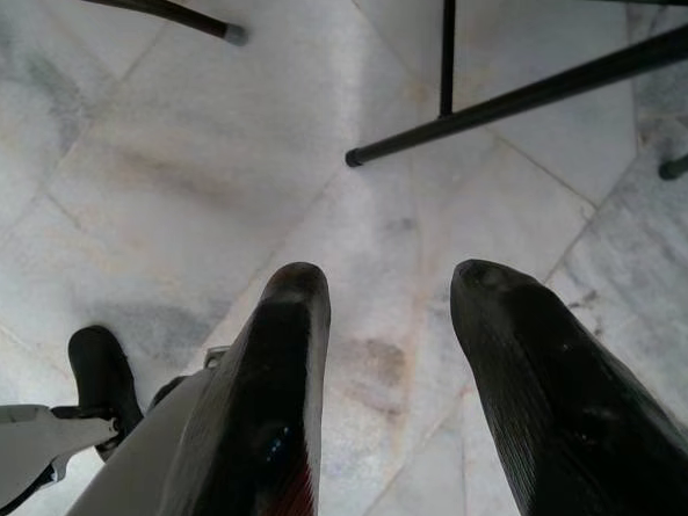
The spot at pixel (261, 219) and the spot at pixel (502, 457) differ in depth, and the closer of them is the spot at pixel (502, 457).
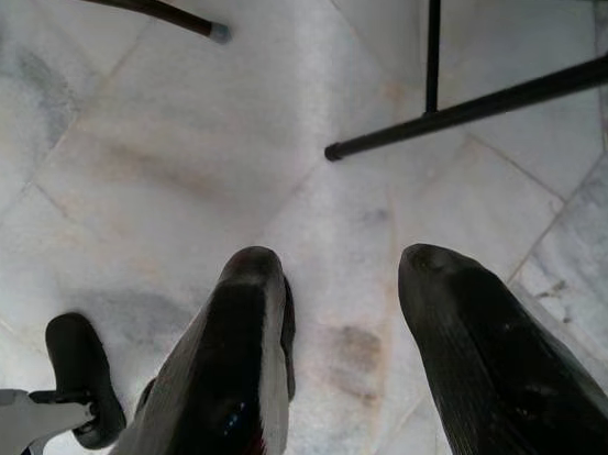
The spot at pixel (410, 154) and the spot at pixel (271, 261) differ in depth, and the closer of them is the spot at pixel (271, 261).
